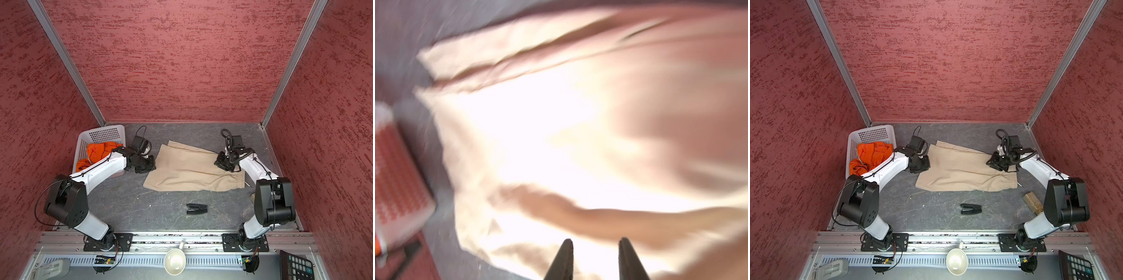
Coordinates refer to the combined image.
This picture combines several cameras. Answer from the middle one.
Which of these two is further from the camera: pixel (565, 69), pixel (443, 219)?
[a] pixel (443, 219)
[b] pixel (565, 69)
a
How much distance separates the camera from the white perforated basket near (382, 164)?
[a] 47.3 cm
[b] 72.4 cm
a
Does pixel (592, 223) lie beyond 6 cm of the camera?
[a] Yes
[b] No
a
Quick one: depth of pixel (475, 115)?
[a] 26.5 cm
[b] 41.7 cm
a
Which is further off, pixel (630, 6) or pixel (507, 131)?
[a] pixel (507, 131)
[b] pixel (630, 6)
a
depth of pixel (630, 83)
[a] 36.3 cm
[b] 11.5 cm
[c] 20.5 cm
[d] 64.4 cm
b
